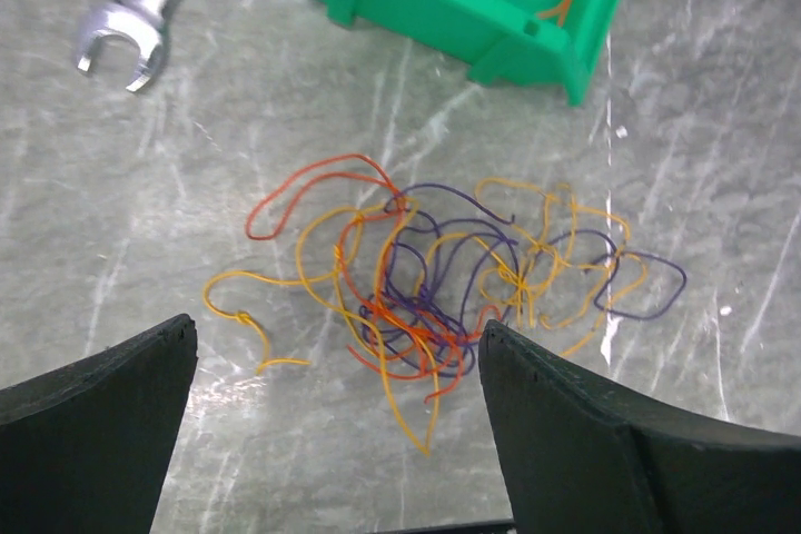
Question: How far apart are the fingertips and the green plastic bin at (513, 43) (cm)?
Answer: 17.4 centimetres.

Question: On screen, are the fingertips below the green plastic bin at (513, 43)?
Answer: Yes.

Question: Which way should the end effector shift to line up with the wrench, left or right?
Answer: Left.

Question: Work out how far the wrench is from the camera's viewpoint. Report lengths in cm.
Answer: 26.7 centimetres.

